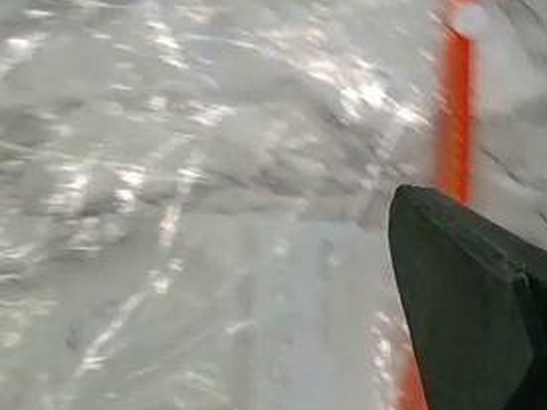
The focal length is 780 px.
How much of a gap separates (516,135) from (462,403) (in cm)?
26.6

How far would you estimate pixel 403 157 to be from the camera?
1.185ft

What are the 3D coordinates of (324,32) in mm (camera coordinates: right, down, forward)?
(23, -79, 354)

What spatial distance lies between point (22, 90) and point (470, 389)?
0.276 m

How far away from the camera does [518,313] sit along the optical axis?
0.099 metres

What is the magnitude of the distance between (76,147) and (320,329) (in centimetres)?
13.7

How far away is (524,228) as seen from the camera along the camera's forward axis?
14.54 inches

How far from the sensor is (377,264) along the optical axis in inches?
14.32

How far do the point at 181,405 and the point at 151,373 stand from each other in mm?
19

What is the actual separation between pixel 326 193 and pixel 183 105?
7.5 cm

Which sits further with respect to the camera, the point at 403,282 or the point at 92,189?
the point at 92,189

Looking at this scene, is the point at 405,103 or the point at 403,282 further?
the point at 405,103

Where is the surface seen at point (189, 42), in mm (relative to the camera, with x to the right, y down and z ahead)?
(-38, -74, 348)

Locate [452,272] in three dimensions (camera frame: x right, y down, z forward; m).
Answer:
(0.026, 0.010, 0.122)

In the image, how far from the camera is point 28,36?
0.340 m

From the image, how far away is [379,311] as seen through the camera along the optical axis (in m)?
0.365

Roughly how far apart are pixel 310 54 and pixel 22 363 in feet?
0.624

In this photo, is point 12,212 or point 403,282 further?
point 12,212

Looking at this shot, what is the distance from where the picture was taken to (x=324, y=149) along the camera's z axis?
357 mm

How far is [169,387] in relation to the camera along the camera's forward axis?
0.358 m

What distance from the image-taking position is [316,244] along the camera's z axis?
1.182 ft
